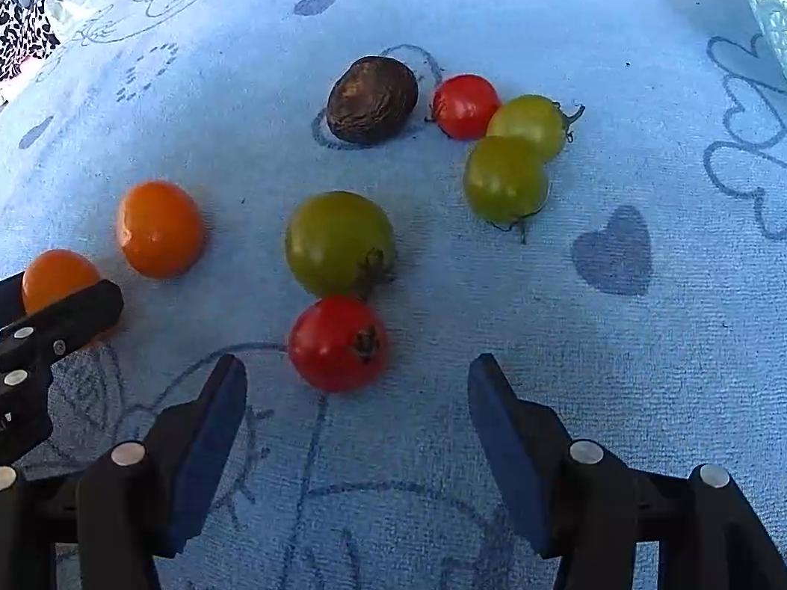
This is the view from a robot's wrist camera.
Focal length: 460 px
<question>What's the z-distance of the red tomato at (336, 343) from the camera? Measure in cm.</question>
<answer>12.3cm</answer>
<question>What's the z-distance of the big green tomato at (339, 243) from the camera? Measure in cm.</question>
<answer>13.7cm</answer>
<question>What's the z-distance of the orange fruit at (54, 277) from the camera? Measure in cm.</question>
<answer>15.1cm</answer>
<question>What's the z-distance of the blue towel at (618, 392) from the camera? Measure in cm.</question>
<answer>11.4cm</answer>
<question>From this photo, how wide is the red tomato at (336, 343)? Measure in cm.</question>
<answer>2.8cm</answer>
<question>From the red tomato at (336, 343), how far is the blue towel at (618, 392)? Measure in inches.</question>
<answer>3.3in</answer>
